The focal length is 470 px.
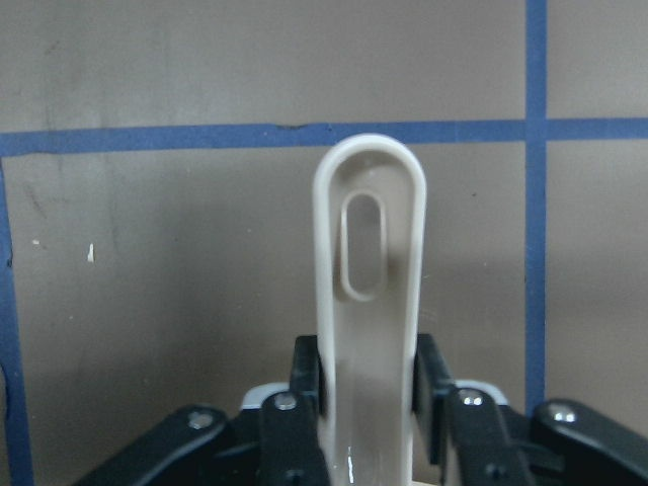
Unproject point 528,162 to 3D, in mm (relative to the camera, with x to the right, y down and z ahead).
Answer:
(89, -36, 215)

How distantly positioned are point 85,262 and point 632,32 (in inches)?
10.44

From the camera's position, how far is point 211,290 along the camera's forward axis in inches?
8.28

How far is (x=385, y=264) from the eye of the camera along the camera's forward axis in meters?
0.153

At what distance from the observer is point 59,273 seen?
0.673 feet

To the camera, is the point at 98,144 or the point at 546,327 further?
the point at 546,327

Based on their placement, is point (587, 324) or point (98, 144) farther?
point (587, 324)

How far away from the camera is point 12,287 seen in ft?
0.670

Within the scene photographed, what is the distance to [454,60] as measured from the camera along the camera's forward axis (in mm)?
209

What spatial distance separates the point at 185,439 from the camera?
95mm

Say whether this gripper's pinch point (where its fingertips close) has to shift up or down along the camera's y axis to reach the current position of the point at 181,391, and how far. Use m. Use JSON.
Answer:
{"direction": "down", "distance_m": 0.029}

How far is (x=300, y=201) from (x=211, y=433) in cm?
12.5

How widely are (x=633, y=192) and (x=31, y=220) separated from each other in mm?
270

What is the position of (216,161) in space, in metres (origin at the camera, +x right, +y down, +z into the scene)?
(-0.050, -0.035, 0.206)

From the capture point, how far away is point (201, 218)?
20.7 centimetres

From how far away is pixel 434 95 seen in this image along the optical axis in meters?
0.210

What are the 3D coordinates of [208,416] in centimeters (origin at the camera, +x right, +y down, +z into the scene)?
(-2.7, 3.8, 10.3)

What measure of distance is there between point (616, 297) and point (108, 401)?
239mm

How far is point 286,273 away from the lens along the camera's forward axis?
8.34 inches

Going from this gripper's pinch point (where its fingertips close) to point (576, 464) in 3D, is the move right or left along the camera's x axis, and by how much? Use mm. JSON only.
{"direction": "right", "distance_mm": 39}

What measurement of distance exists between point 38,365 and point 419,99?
0.205 metres

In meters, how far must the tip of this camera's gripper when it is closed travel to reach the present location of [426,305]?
0.067

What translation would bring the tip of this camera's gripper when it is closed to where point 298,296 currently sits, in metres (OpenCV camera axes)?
(-0.027, -0.014, 0.054)

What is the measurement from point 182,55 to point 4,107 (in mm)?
78
